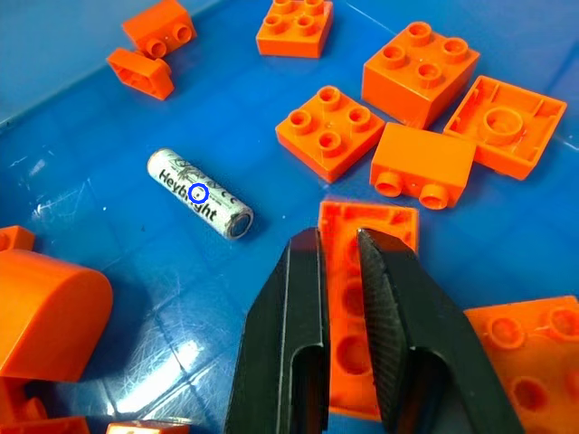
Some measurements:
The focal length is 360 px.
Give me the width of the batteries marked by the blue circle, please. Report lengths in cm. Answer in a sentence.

The batteries marked by the blue circle measures 1.4 cm across.

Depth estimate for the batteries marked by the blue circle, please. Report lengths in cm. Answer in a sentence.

The range from the camera to the batteries marked by the blue circle is 13.2 cm.

